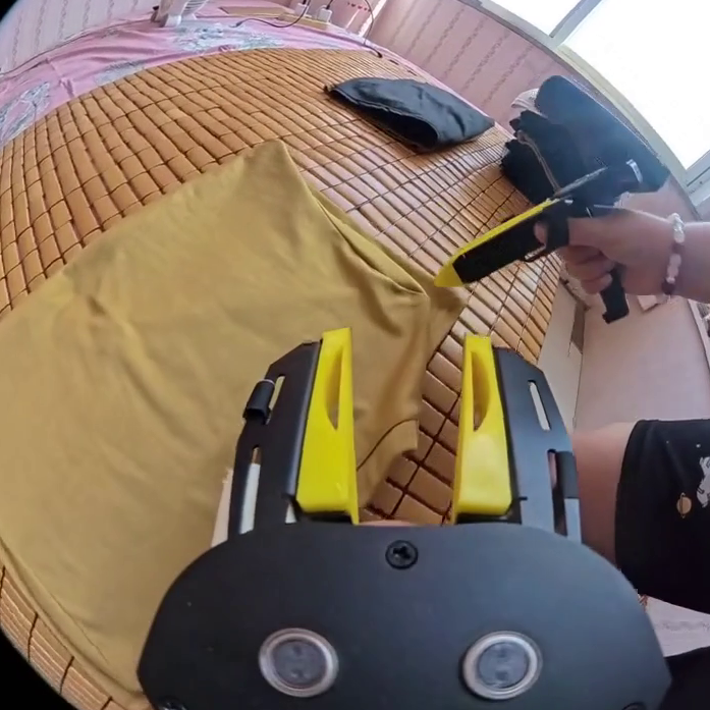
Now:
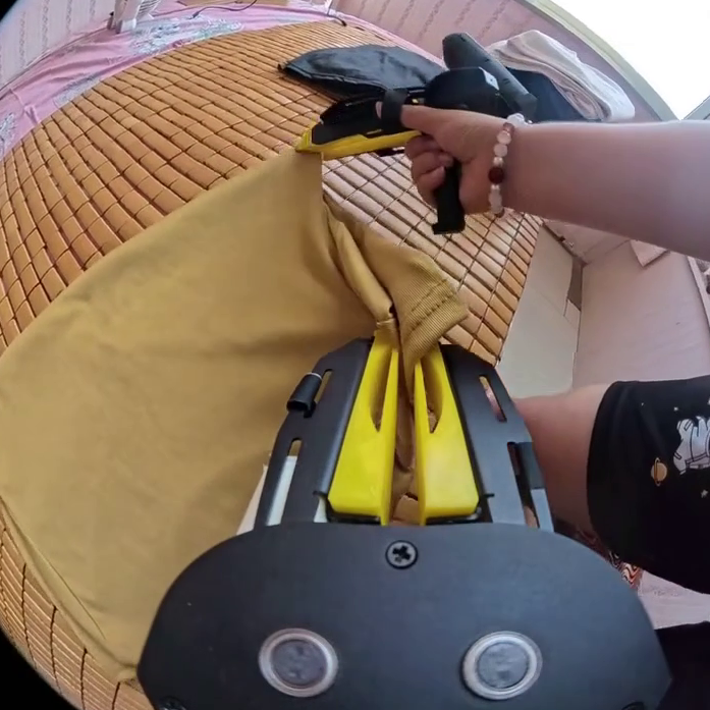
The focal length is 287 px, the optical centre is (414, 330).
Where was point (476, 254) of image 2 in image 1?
[509, 289]
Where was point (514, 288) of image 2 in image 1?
[541, 324]
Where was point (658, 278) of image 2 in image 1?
[660, 322]
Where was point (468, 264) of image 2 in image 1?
[502, 298]
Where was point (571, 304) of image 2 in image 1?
[574, 345]
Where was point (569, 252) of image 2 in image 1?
[572, 295]
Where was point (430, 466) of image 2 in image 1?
moved
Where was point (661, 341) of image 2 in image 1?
[662, 383]
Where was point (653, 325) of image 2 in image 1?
[655, 367]
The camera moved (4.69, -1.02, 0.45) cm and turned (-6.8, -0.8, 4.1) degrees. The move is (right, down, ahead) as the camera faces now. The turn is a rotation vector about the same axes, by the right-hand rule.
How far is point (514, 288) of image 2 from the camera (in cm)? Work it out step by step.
Same point in image 1: (541, 324)
Lens distortion: too large to triangulate
Depth by eye: about 36.6 cm
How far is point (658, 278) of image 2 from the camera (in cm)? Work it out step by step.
Same point in image 1: (660, 322)
Lens distortion: too large to triangulate
Depth by eye: about 101.3 cm
